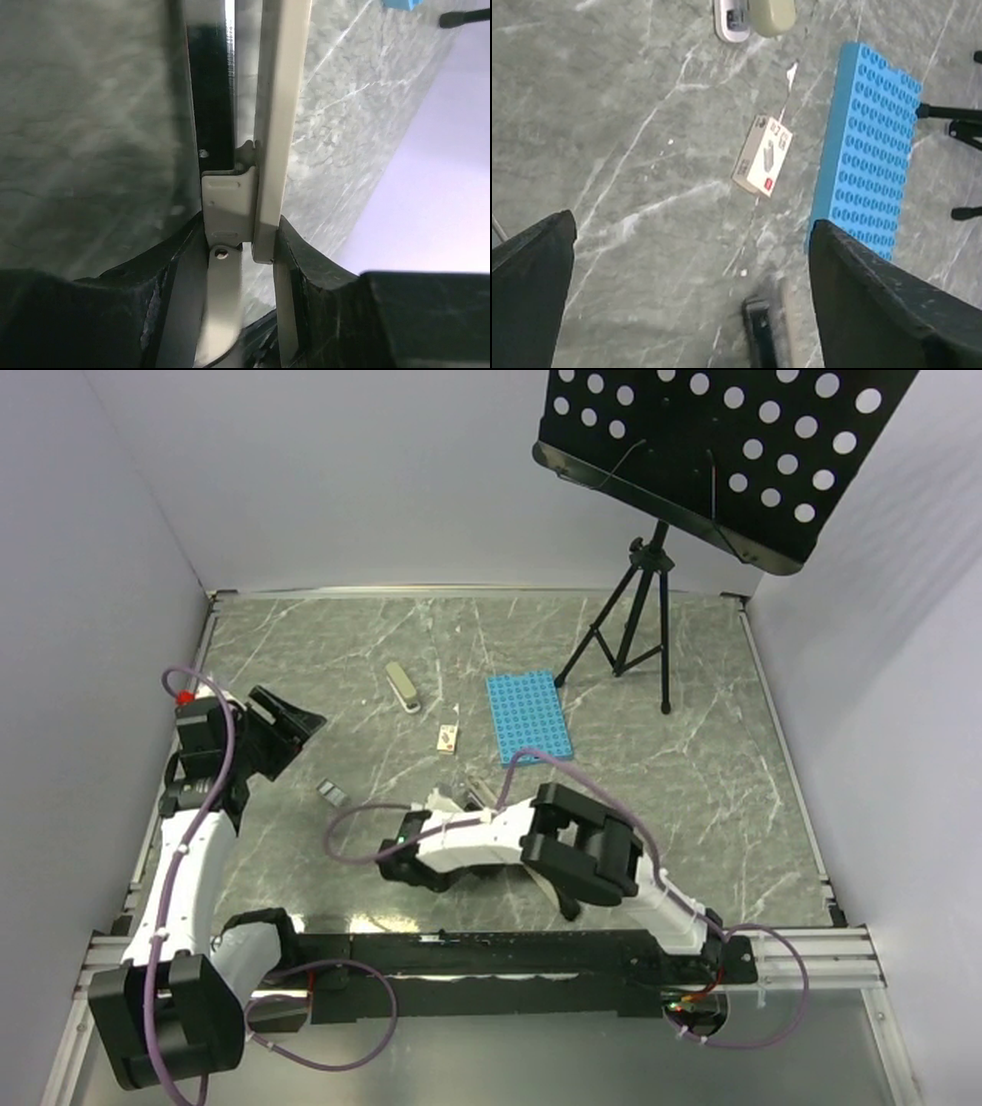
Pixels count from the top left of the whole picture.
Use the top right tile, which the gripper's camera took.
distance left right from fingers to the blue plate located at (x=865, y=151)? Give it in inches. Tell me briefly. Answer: Maybe 5.6 in to the right.
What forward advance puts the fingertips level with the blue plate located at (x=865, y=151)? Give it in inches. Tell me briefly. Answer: The blue plate located at (x=865, y=151): 9.4 in.
